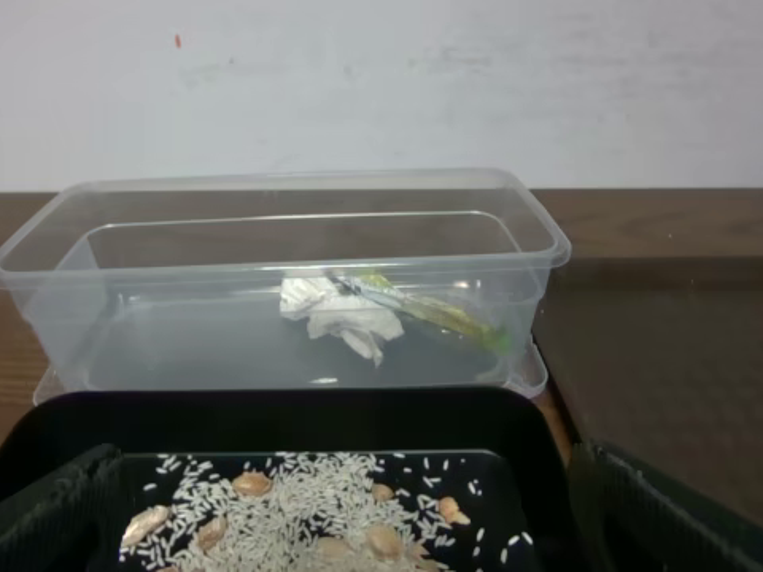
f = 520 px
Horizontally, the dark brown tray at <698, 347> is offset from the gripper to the right.
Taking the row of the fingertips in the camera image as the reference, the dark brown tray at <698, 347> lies above it.
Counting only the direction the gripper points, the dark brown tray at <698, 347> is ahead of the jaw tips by 0.23 m.
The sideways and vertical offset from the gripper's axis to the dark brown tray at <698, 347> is 0.24 m right and 0.12 m down.
